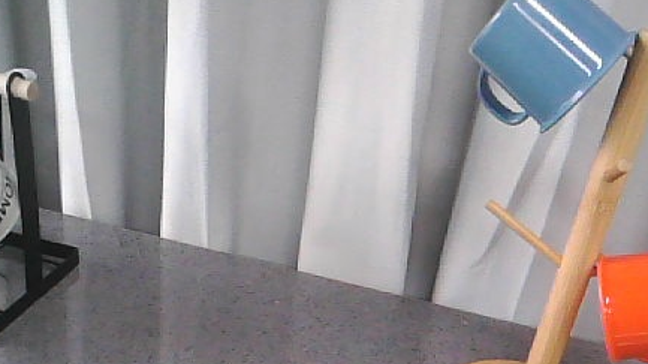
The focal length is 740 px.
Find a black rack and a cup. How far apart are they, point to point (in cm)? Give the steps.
Black rack: at (47, 261), depth: about 62.6 cm
Cup: at (548, 47), depth: about 40.2 cm
Gap across the image: about 38.9 cm
Depth gap = 62.6 - 40.2 = 22.4 cm
Straight-line distance = sqrt(gap across the image^2 + depth gap^2) = sqrt(38.9^2 + 22.4^2) = 44.9 cm
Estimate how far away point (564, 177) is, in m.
0.60
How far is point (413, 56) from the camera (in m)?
0.57
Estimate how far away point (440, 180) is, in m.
0.68
